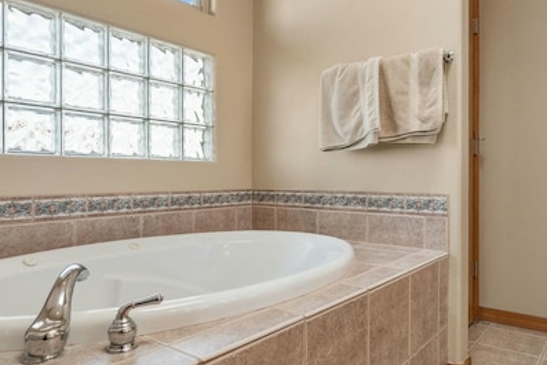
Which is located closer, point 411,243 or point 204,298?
point 204,298

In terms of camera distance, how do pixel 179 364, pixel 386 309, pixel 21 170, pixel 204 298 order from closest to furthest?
1. pixel 179 364
2. pixel 204 298
3. pixel 386 309
4. pixel 21 170

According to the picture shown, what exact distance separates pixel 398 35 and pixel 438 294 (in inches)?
47.0

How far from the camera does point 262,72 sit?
2.48m

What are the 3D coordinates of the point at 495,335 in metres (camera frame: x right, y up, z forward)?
(1.25, -0.86, 2.17)

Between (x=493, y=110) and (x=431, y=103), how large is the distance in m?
0.98

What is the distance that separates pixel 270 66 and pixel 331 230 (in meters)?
1.05

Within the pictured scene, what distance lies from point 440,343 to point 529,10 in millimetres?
2007

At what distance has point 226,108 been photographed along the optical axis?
2.39 meters

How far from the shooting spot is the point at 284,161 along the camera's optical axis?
237 centimetres

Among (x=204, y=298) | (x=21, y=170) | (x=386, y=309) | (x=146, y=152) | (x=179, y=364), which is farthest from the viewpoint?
(x=146, y=152)

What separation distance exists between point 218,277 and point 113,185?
0.63 meters

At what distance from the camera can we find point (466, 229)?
5.73 ft

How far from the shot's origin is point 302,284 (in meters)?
1.10

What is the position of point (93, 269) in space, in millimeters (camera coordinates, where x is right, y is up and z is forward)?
(-660, -321, 1556)

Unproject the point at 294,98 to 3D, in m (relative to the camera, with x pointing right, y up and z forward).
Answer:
(0.13, 0.48, 2.32)

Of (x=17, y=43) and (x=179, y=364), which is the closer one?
(x=179, y=364)

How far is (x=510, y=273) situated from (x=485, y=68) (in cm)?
127

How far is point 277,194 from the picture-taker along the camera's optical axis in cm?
239

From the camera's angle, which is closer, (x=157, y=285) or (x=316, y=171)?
(x=157, y=285)

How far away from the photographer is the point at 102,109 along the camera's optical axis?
190cm

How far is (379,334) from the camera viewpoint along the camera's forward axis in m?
1.21

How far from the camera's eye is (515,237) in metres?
2.30
